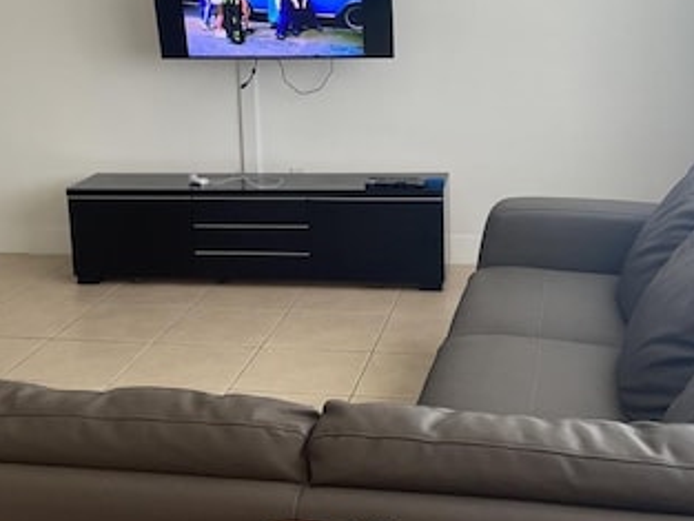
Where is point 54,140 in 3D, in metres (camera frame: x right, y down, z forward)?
(-1.54, -0.63, 5.93)

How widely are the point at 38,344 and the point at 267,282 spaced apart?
1233 mm

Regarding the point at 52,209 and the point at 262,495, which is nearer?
the point at 262,495

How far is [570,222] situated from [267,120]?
2.21m

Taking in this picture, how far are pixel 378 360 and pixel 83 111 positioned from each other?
94.3 inches

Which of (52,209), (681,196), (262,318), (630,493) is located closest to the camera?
(630,493)

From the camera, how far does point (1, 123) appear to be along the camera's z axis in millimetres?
5960

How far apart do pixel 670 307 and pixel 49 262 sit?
158 inches

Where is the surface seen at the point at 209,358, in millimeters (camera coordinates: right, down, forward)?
(-537, 380, 4460)

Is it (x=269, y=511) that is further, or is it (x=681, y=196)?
(x=681, y=196)

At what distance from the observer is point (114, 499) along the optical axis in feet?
5.11

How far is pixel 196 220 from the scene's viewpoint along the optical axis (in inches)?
213

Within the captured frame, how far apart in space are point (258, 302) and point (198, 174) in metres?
0.94

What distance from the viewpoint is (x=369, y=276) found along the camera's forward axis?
5.29 metres

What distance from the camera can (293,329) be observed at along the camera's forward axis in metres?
4.78

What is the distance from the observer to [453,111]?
5520mm

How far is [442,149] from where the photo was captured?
558cm

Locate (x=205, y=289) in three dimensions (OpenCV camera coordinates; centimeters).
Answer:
(-67, 14, 542)

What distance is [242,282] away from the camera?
5.51m

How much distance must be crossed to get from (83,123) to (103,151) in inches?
7.1

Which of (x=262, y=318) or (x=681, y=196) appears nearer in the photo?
(x=681, y=196)

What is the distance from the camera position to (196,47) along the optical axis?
5429 millimetres

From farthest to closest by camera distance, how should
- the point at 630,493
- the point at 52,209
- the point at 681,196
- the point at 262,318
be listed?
the point at 52,209, the point at 262,318, the point at 681,196, the point at 630,493
